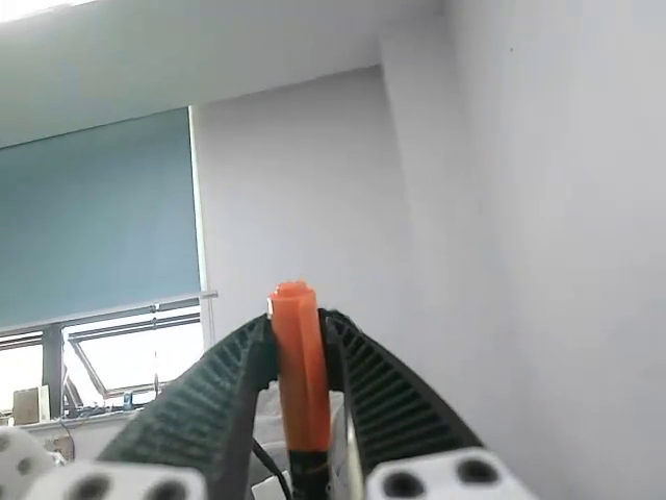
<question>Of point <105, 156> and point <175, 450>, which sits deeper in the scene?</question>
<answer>Point <105, 156></answer>
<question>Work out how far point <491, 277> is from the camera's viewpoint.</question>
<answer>1.57 meters</answer>
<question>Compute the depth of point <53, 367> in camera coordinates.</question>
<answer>2.03 meters</answer>
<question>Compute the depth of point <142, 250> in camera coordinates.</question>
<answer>2.09 meters</answer>
